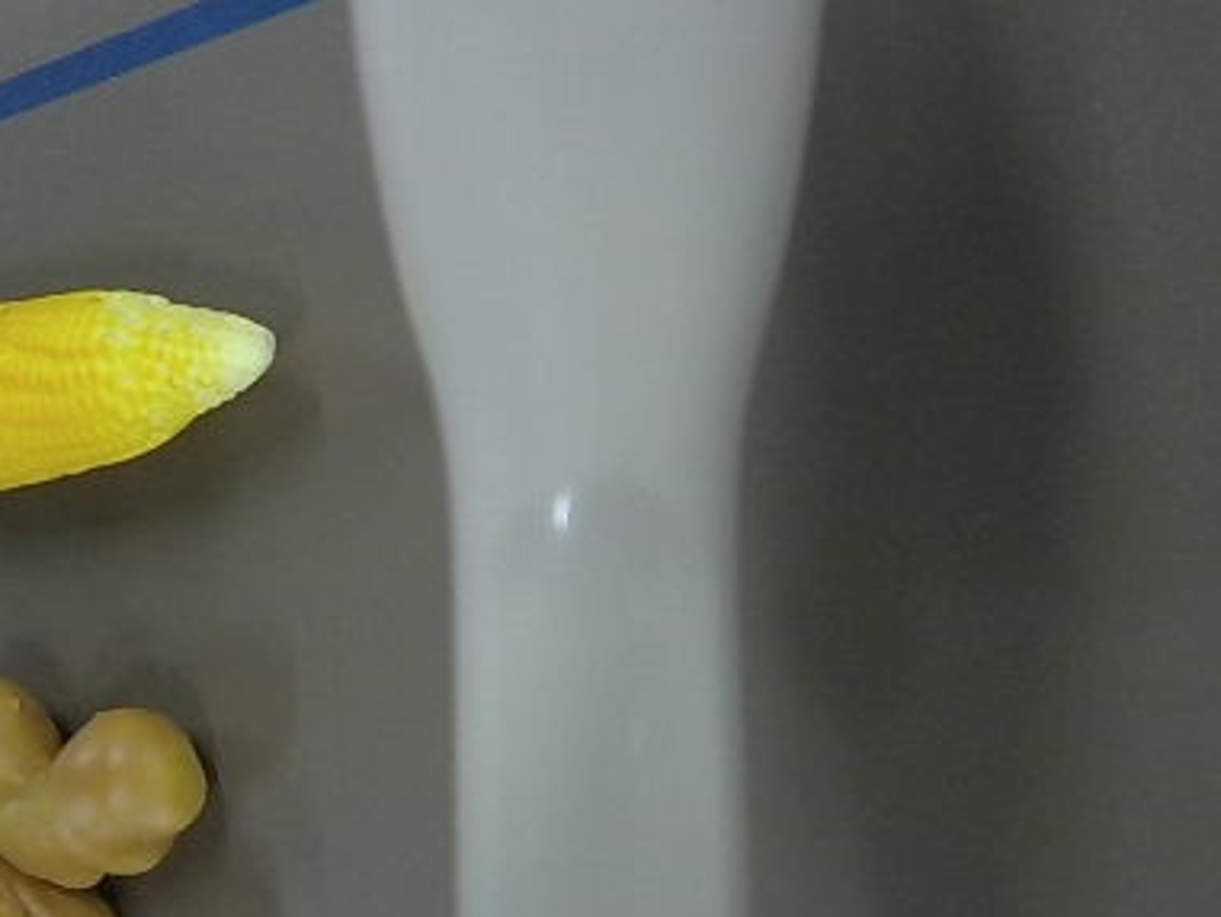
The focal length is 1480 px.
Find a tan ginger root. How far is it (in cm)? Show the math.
Location: (81, 812)
Edges: (12, 865), (42, 717)
Apparent span = √((42 − 12)² + (865 − 717)²) = 151 px
True span ≈ 4.0 cm
Depth = focal length × true span / apparent span = 1480 × 4.0 / 151 = 39.2 cm
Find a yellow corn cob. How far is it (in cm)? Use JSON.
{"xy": [11, 395], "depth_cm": 35.5}
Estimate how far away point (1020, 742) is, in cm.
26.8
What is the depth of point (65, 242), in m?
0.40
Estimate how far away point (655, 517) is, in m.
0.13
